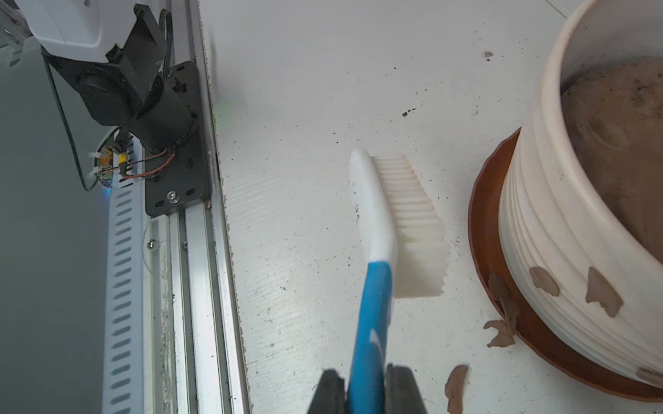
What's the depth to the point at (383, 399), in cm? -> Relative to the camera, the point at (383, 399) sits at a depth of 8.3 centimetres.
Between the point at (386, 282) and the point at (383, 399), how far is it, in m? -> The vector from the point at (383, 399) to the point at (386, 282) has a length of 0.029 metres.
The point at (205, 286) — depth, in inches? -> From the viewpoint of this photo, the point at (205, 286) is 13.4 inches away.
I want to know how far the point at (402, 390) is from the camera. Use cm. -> From the lens, the point at (402, 390) is about 7.9 centimetres away.
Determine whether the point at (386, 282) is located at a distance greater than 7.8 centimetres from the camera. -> yes
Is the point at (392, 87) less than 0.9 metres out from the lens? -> yes
